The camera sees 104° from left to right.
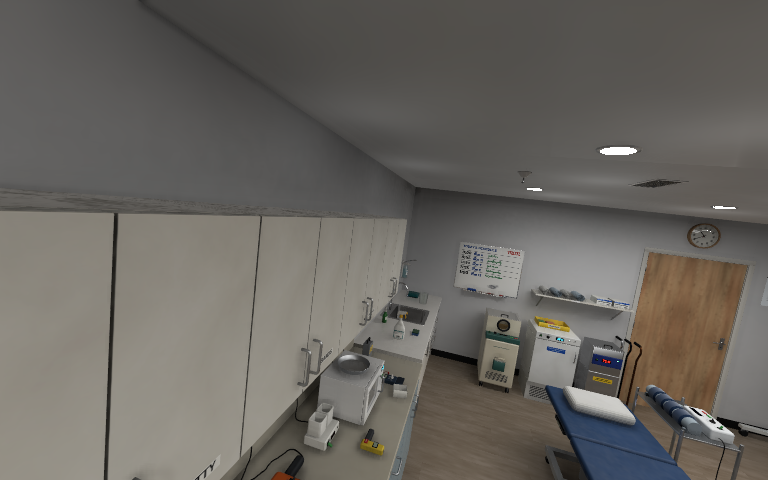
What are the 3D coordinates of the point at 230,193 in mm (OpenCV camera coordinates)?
(-531, -161, 1038)

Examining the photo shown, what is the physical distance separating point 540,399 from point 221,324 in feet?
13.811

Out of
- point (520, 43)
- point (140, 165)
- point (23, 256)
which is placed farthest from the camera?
point (140, 165)

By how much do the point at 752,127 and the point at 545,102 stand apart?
64.8 centimetres

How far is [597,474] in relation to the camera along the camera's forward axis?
1870 mm

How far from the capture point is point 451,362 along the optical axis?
4.417 metres

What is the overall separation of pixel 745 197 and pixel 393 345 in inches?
108.91

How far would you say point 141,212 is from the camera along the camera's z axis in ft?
1.494

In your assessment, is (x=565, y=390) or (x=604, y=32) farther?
(x=565, y=390)

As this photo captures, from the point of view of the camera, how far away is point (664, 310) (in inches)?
148.40

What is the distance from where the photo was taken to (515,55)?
2.341 feet

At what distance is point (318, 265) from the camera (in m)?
1.016

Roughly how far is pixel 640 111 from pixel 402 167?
1913mm

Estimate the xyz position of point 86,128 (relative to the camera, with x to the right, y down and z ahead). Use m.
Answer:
(-0.626, -0.235, 0.632)

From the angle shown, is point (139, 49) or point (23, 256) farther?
point (139, 49)

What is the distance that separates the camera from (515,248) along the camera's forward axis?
13.714ft

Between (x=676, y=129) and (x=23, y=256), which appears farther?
(x=676, y=129)

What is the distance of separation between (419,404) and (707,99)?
3399 millimetres

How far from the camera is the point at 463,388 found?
12.382 feet

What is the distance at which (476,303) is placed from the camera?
4364mm

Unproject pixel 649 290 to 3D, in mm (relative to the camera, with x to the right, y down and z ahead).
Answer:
(3362, 639, 3798)

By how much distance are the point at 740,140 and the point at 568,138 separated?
526 mm

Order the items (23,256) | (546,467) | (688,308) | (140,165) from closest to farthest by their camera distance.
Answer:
(23,256) < (140,165) < (546,467) < (688,308)
